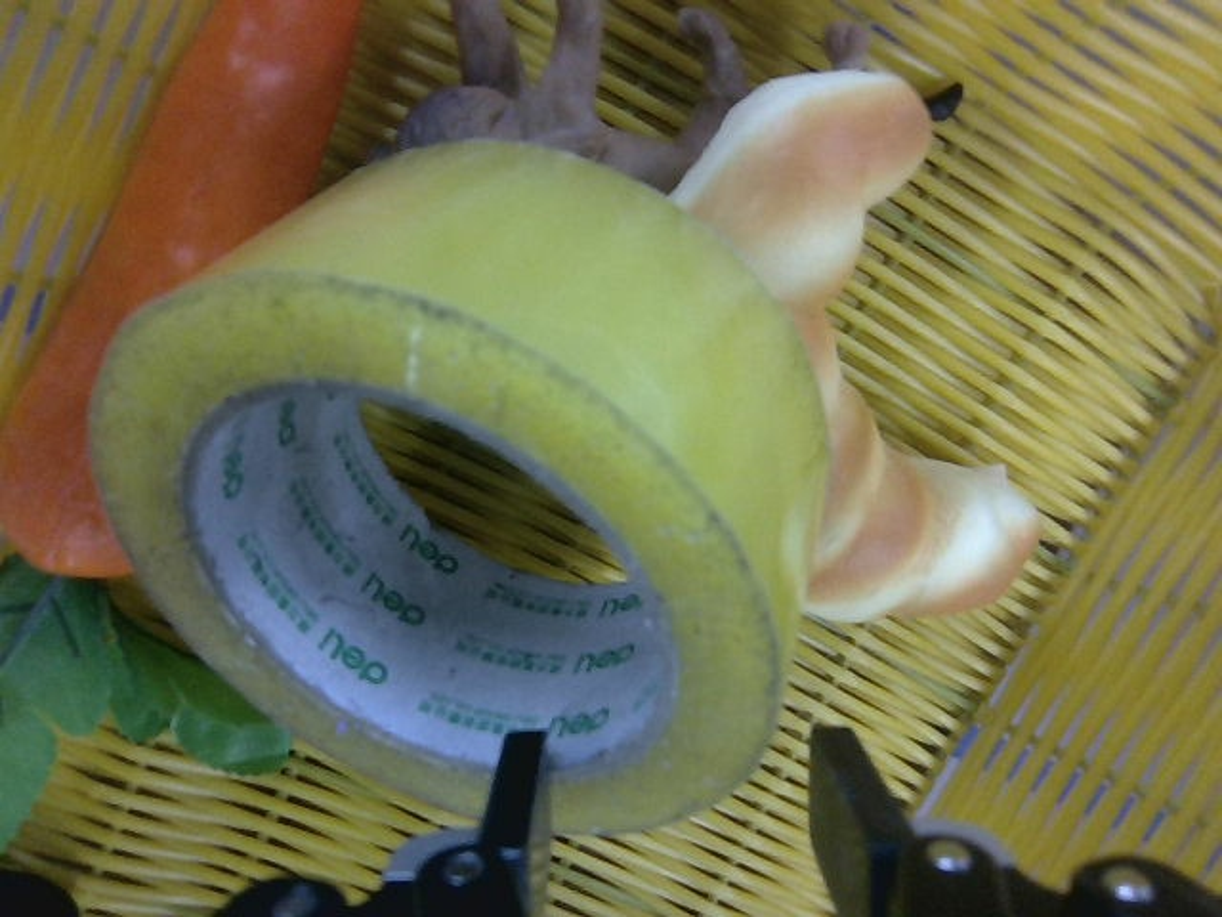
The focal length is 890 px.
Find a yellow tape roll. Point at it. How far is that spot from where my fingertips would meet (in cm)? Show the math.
Where the fingertips would meet: pixel (680, 778), depth ≈ 16.0 cm
Yellow tape roll: pixel (516, 310), depth ≈ 10.7 cm
Ahead = object depth - fingertip depth = 10.7 - 16.0 = -5.3 cm
Right of the fingertips ≈ -2.4 cm
Down from the fingertips ≈ -7.5 cm
Distance = √(ahead² + right² + down²) = √((-5.3)² + (-2.4)² + (-7.5)²) = 9.5 cm
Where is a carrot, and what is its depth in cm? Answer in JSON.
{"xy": [231, 148], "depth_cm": 16.1}
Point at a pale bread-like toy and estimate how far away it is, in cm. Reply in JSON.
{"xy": [923, 535], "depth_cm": 18.1}
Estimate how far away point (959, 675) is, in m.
0.226
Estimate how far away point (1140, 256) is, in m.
0.205
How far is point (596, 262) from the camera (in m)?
0.116
